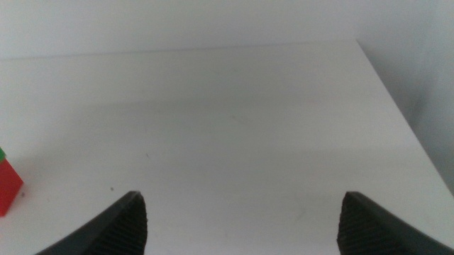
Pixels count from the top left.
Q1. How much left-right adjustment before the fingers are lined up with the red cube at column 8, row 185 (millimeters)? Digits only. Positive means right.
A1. -255

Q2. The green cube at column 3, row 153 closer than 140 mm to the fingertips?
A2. No.

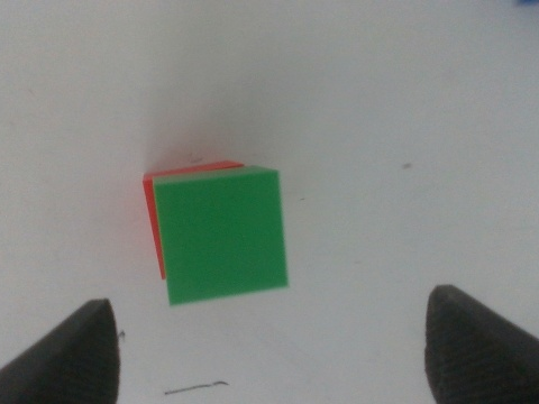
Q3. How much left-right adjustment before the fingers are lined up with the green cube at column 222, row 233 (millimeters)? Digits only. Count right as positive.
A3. -17

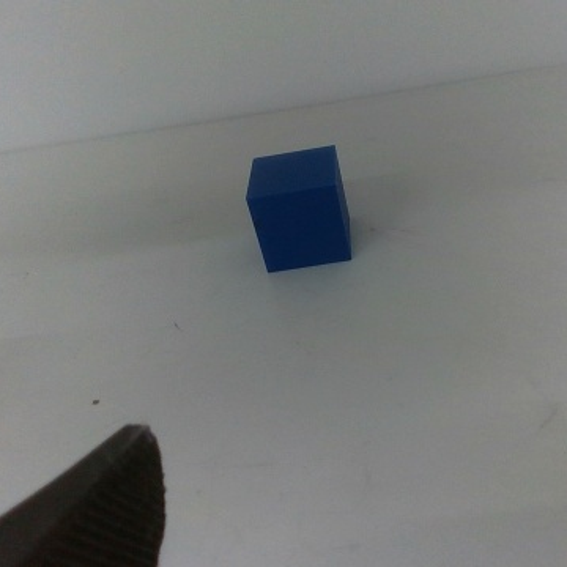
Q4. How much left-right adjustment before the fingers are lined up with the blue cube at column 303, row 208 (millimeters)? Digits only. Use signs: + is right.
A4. -30

